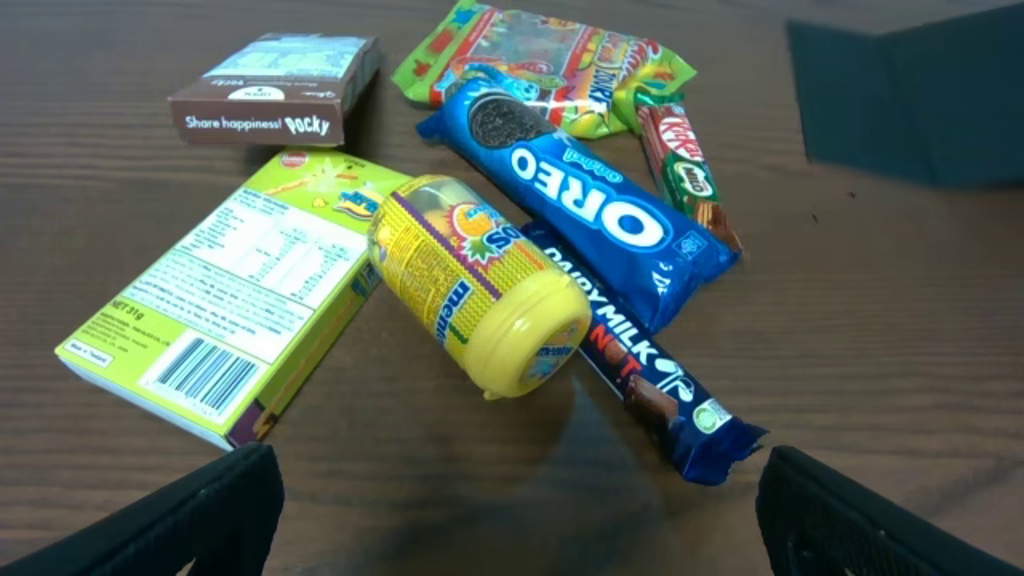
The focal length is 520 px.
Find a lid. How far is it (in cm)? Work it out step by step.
Pixel: (538, 319)
Edges: (477, 385), (577, 285)
Span in the image = sqrt((577 - 477)**2 + (385 - 285)**2) = 141 px
Physical span ~ 5.2 cm
Distance from the camera = focal length * physical span / span in the image = 520 * 5.2 / 141 = 19.2 cm
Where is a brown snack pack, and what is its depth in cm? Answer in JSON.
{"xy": [276, 96], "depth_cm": 24.4}
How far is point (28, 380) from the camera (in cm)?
21.3
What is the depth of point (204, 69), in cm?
35.4
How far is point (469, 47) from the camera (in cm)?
35.2
